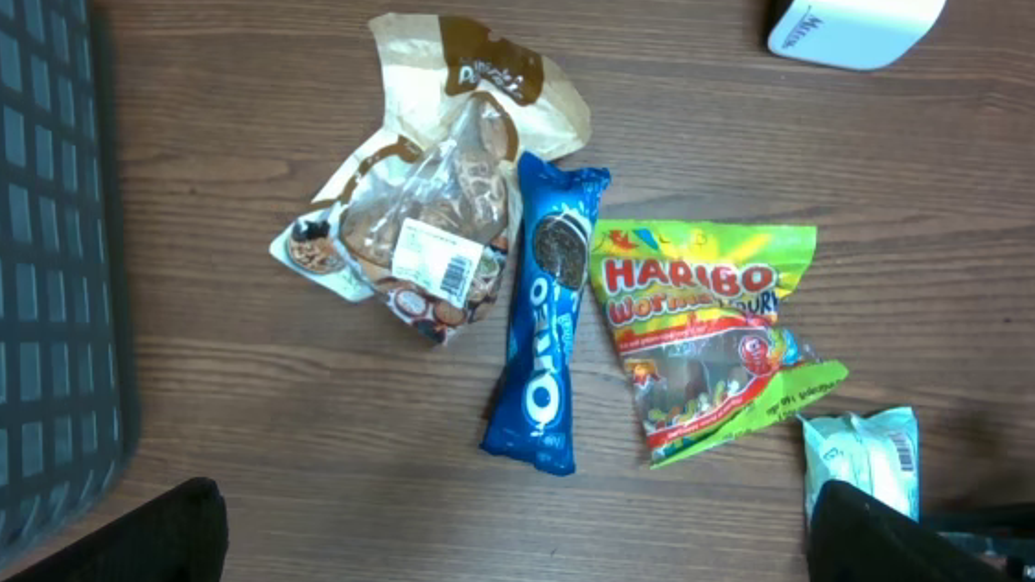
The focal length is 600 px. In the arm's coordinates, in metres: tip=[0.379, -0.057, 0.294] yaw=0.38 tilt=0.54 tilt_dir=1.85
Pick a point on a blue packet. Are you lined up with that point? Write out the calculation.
Blue packet: at (529, 431)
Spot straight below the gripper: (478, 390)
Offset right in the image ~ 0.029 m
Offset up in the image ~ -0.021 m
Image right, in the arm's axes = (cos(yaw), sin(yaw)) = (cos(0.38), sin(0.38)) = (0.929, 0.371)
Image up, in the arm's axes = (-sin(yaw), cos(yaw)) = (-0.371, 0.929)
Move = offset right * image right + offset up * image up = 0.029 * (0.929, 0.371) + (-0.021) * (-0.371, 0.929) = (0.035, -0.009) m
New position = tip + move = (0.379, -0.057) + (0.035, -0.009) = (0.414, -0.066) m
Length of the move = sqrt(0.035**2 + (-0.009)**2) = 0.036 m
Lined up (within 0.02 m)? 0.036 >= 0.02, so no
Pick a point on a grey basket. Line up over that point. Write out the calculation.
Grey basket: at (24, 367)
Spot straight below the gripper: (478, 390)
Offset right in the image ~ -0.206 m
Offset up in the image ~ 0.018 m
Image right, in the arm's axes = (cos(yaw), sin(yaw)) = (cos(0.38), sin(0.38)) = (0.929, 0.371)
Image up, in the arm's axes = (-sin(yaw), cos(yaw)) = (-0.371, 0.929)
Move = offset right * image right + offset up * image up = -0.206 * (0.929, 0.371) + 0.018 * (-0.371, 0.929) = (-0.198, -0.060) m
New position = tip + move = (0.379, -0.057) + (-0.198, -0.060) = (0.181, -0.117) m
Length of the move = sqrt((-0.198)**2 + (-0.060)**2) = 0.207 m
Lined up already (within 0.02 m)? 0.207 >= 0.02, so no
